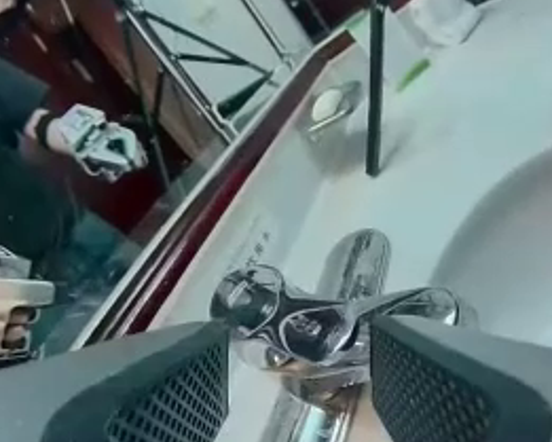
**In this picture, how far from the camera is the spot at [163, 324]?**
24.2 cm

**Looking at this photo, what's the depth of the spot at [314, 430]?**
20.7 cm

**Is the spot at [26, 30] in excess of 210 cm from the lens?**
no

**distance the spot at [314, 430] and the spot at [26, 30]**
198.5 cm

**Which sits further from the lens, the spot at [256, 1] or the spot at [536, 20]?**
the spot at [256, 1]

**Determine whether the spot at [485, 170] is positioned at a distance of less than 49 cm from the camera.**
yes

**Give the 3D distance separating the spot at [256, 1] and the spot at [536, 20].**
65.8 cm

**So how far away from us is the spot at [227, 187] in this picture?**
30.8 cm

